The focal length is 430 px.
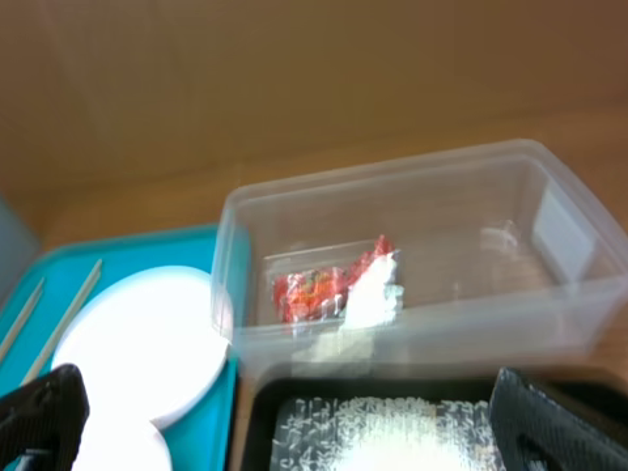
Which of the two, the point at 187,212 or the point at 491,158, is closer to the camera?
the point at 491,158

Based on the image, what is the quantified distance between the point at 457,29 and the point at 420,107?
0.110 meters

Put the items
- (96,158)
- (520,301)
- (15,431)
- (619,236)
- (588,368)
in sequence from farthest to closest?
(96,158), (588,368), (619,236), (520,301), (15,431)

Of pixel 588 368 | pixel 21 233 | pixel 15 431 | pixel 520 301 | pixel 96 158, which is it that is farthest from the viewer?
pixel 96 158

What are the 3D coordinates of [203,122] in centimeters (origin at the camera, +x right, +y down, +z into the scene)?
(-16.4, -16.7, 61.8)

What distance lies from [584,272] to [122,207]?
59.1 centimetres

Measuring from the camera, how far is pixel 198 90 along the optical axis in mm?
584

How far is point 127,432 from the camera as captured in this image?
323mm

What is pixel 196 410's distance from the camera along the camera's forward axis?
37.2cm

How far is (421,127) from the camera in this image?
64.4cm

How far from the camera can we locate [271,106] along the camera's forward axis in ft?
1.996

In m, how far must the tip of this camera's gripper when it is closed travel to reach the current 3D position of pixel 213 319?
0.239

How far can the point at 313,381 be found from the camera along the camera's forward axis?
1.176ft

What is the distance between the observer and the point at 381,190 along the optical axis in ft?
1.471

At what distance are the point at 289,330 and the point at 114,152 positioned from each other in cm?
48.7

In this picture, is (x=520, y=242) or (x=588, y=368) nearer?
(x=588, y=368)

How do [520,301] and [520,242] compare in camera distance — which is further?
[520,242]

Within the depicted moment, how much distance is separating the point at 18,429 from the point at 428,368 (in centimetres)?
31.8

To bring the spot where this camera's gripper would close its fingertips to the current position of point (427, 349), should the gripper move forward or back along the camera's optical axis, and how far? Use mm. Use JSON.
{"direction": "forward", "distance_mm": 239}

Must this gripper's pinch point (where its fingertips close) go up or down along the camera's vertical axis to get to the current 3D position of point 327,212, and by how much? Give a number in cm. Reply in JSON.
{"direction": "up", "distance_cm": 5.9}

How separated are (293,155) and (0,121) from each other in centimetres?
44.1

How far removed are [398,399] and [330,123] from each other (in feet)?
1.357

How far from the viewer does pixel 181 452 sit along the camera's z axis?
0.346 m

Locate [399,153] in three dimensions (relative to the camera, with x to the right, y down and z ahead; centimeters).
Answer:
(12.2, -11.8, 61.9)

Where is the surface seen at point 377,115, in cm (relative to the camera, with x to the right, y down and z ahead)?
(9.2, -17.5, 62.8)

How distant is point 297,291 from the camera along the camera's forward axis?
433 millimetres

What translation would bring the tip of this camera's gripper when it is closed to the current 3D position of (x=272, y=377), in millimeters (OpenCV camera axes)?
(-29, 88, 270)
